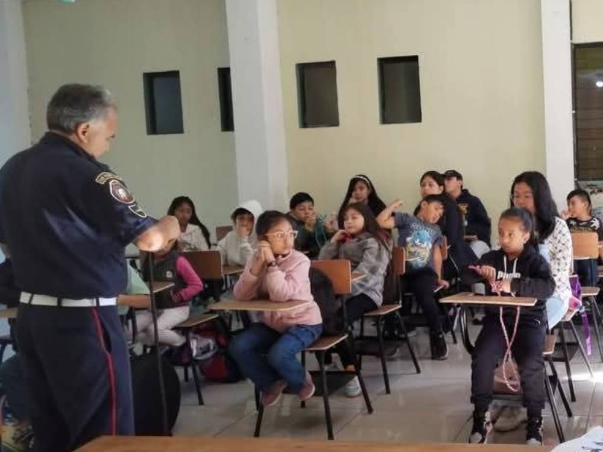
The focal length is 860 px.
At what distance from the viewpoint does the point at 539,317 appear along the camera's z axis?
3877 millimetres

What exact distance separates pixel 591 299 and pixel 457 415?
1.49 metres

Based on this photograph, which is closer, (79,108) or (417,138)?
(79,108)

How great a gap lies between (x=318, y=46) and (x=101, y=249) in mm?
6022

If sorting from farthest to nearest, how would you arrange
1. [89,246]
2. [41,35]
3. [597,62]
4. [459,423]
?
[41,35] → [597,62] → [459,423] → [89,246]

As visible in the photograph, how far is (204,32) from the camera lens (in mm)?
8594

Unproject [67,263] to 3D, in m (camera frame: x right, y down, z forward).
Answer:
(-0.70, 0.11, 2.55)

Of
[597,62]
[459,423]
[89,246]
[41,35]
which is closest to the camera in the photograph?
[89,246]

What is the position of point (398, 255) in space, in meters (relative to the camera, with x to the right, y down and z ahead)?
(0.60, 0.18, 5.27)

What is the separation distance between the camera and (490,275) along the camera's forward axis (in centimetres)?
385

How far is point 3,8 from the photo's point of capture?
878 centimetres

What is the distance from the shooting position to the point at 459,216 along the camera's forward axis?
665 cm

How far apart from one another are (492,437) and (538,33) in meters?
4.69

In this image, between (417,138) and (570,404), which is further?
(417,138)

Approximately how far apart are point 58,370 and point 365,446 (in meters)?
1.09

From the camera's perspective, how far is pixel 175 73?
8789mm

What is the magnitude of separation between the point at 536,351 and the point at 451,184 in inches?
152

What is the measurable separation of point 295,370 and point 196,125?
5043 millimetres

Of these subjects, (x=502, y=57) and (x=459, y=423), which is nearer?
(x=459, y=423)

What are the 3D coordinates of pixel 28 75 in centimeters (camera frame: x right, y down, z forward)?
(-290, -161, 914)

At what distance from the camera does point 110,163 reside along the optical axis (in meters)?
9.14

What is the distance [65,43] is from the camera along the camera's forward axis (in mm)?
9039

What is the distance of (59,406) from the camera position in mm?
2607
